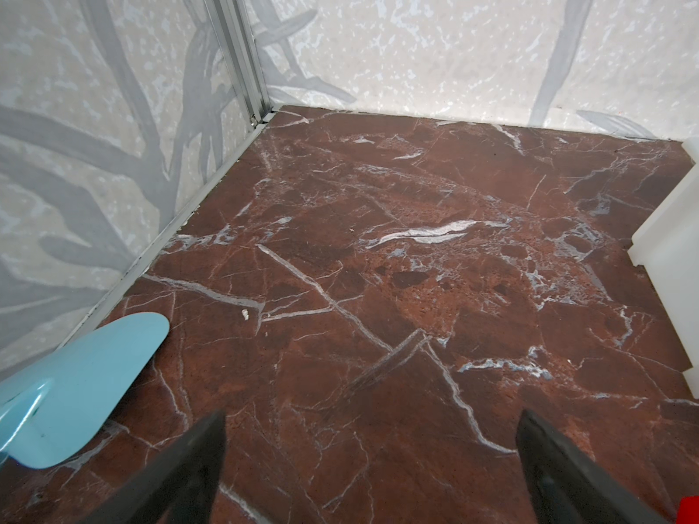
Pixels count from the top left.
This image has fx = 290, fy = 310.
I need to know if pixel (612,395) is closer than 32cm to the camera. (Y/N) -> Y
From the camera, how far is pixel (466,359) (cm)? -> I'd estimate 18.2cm.
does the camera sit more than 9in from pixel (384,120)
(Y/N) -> Y
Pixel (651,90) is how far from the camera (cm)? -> The depth is 31.0cm.
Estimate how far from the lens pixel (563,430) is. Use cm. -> It's roughly 15.3cm from the lens.
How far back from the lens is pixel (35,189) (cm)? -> I'd say 24.1cm.
